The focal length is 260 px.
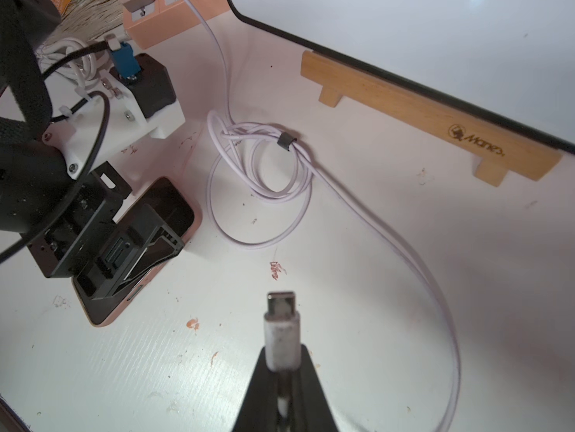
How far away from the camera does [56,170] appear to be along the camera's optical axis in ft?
0.543

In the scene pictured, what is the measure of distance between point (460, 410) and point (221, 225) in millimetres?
237

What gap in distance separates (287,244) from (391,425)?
150 millimetres

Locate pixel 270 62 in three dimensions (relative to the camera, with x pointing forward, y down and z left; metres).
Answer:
(0.306, -0.169, 0.021)

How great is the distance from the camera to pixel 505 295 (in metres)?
0.202

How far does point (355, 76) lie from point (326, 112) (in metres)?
0.067

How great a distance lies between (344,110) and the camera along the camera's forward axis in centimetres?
27.0

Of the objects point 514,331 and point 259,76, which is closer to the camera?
point 514,331

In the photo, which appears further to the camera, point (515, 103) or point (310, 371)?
point (515, 103)

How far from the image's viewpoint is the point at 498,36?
0.516ft

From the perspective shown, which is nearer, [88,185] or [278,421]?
[278,421]

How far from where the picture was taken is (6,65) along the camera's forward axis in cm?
11.0

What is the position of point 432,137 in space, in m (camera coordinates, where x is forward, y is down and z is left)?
(0.243, -0.067, -0.133)

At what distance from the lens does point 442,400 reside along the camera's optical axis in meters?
0.194

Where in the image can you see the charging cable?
(280, 318)

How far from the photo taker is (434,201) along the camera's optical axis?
0.753 feet

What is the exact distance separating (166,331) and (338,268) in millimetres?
173

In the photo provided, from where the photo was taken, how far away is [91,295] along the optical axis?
0.179 m
